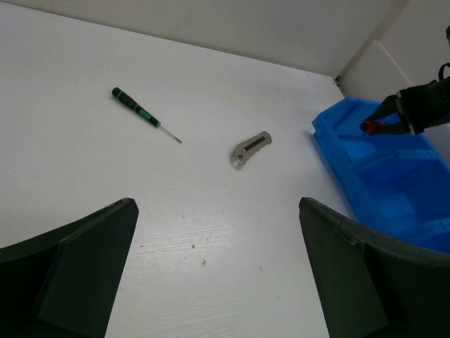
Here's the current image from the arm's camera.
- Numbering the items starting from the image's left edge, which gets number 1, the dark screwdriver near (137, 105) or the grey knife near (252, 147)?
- The dark screwdriver.
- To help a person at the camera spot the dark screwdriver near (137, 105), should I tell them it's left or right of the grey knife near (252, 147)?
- Left.
